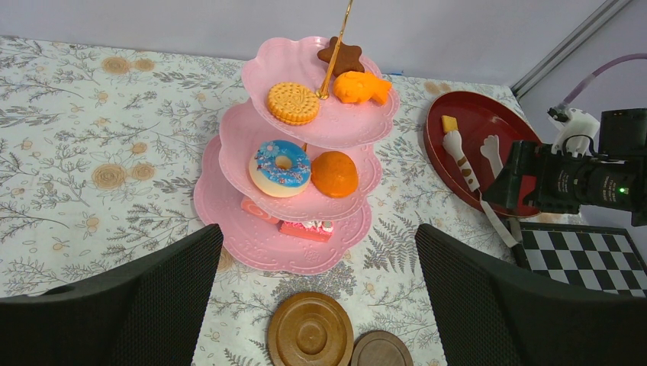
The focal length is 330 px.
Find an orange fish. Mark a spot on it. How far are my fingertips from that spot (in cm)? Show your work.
Where the fingertips would meet: at (320, 228), depth ~ 14.9 cm
Orange fish: at (358, 87), depth ~ 32.3 cm
Ahead = object depth - fingertip depth = 32.3 - 14.9 = 17.4 cm
Right of the fingertips ~ 3.5 cm
Down from the fingertips ~ -11.7 cm
Total distance = sqrt(ahead**2 + right**2 + down**2) = sqrt(17.4**2 + 3.5**2 + (-11.7)**2) = 21.3 cm
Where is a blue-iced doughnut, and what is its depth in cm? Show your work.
Pixel: (279, 163)
Edge pixels: (249, 168), (310, 168)
Size in pixels = 310 - 249 = 61 px
Actual size ~ 6.6 cm
Depth = focal length * actual size / size in pixels = 330 * 6.6 / 61 = 35.7 cm
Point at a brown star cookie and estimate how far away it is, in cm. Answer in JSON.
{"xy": [346, 64], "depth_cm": 33.9}
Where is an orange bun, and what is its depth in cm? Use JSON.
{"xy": [336, 179], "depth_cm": 38.3}
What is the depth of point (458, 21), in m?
0.629
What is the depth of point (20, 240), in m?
0.369
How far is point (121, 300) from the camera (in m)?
0.074
